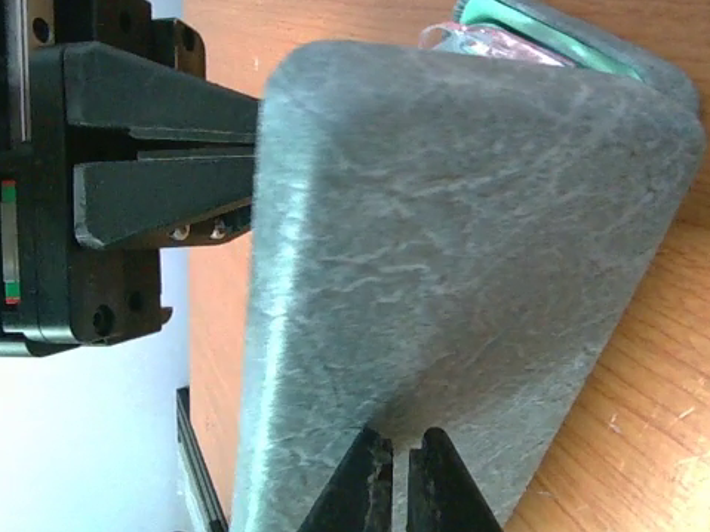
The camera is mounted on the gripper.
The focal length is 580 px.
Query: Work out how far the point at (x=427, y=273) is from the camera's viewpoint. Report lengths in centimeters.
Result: 8.5 cm
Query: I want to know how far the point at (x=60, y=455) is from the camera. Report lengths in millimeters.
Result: 720 mm
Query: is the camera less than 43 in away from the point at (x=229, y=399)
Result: Yes
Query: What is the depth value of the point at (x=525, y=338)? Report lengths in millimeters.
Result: 104 mm
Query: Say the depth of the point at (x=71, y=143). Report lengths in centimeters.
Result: 13.8 cm
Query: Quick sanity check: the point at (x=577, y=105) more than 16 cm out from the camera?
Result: No
